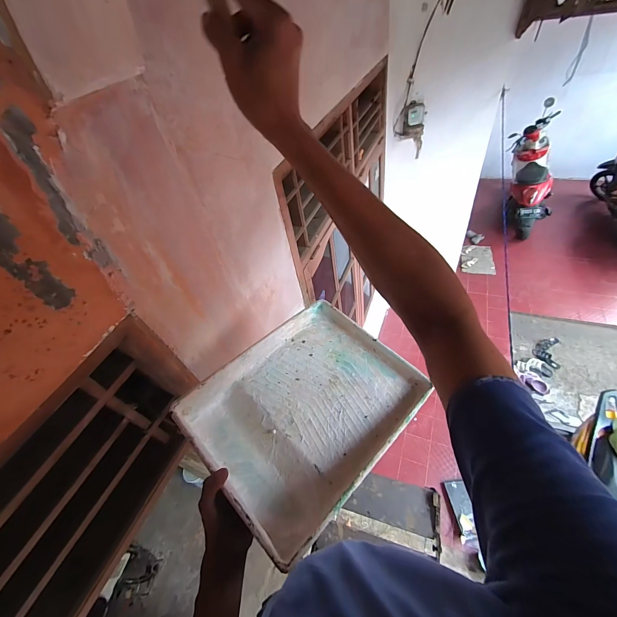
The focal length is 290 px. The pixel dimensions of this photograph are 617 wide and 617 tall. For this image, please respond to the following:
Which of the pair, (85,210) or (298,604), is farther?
(85,210)

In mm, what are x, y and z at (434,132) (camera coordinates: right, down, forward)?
(932, -1301, 2171)

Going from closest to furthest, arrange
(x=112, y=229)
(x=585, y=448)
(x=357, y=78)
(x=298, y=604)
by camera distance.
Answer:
(x=298, y=604), (x=112, y=229), (x=357, y=78), (x=585, y=448)

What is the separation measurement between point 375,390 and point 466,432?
31.9 cm

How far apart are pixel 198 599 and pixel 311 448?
220mm

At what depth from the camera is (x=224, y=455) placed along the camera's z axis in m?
0.487

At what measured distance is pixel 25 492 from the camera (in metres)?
0.399

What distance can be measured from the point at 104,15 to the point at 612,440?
7.988ft

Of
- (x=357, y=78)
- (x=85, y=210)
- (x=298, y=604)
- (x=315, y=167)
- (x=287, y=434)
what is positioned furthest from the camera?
(x=357, y=78)

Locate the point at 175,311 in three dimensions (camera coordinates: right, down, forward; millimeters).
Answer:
(-240, 6, 528)

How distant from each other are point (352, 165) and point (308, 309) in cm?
103.7

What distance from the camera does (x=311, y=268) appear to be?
112.0cm

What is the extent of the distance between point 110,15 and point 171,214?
233 mm

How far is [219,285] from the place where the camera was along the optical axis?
2.093 feet

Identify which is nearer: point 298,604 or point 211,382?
point 298,604

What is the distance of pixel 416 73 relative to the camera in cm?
190.5

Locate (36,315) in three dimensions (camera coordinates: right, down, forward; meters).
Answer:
(-0.314, 0.008, 0.338)

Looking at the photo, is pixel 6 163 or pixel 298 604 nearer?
pixel 6 163

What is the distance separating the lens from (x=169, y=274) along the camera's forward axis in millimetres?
503

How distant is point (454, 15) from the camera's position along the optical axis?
1.738m

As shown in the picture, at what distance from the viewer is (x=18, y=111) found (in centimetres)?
29.3

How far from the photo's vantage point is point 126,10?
1.086ft

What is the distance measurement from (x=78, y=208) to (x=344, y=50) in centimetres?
110.1
